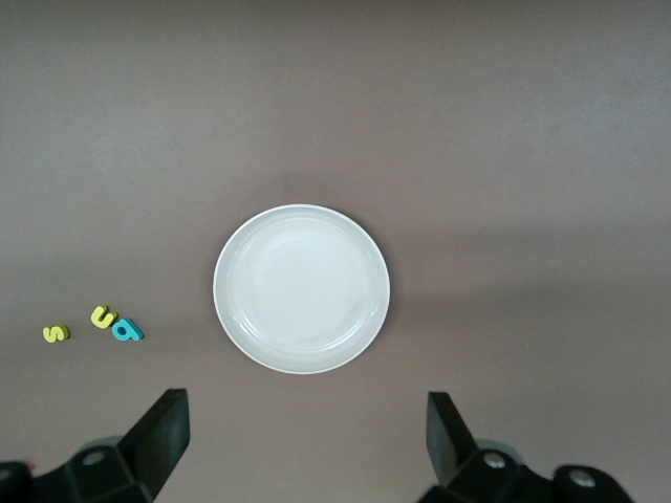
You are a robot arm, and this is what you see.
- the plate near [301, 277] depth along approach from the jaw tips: 314mm.
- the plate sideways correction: 29mm to the left.
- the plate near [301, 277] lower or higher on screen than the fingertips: Higher.
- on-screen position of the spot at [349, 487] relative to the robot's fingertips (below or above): Below.
